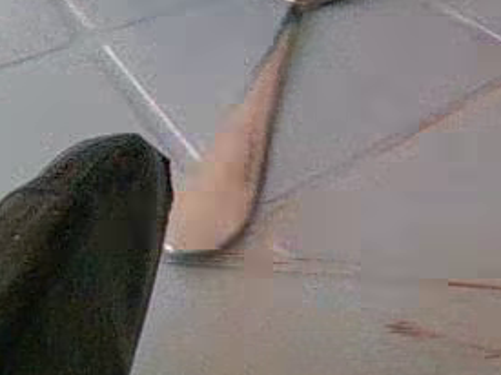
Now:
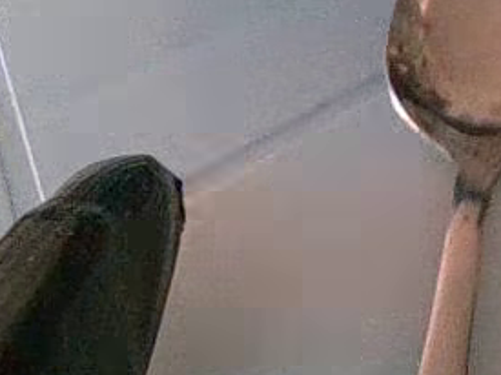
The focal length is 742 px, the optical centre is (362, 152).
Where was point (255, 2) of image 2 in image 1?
out of view
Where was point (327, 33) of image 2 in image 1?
out of view
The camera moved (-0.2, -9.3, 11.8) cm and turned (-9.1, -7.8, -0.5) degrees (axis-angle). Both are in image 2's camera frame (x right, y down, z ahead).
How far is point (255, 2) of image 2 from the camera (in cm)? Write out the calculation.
Same point in image 1: out of view, so can't triangulate
Depth ≈ 17.2 cm
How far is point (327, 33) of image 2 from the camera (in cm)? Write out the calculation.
Same point in image 1: out of view, so can't triangulate
Depth ≈ 16.1 cm
